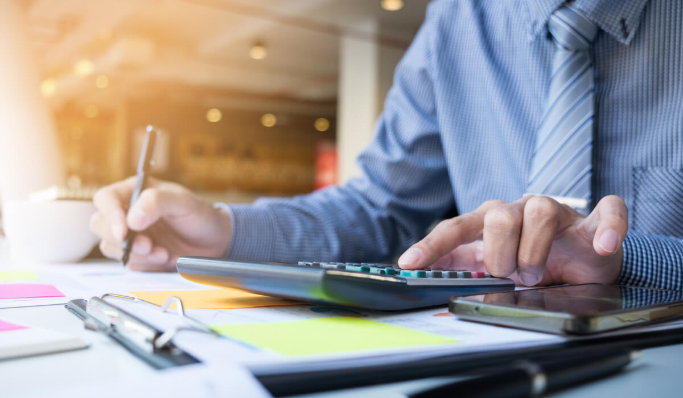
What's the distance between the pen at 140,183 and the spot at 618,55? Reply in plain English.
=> Looks like 17.1 inches.
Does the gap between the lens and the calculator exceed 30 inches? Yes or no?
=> no
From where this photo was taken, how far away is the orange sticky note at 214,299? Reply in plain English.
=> About 16.6 inches from the camera.
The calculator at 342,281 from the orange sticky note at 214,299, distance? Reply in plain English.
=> About 4.0 inches apart.
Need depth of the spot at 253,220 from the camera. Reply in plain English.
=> Roughly 29.2 inches.
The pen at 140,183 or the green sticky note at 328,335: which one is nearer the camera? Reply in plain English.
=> The green sticky note is nearer.
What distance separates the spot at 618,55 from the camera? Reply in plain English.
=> About 26.7 inches.
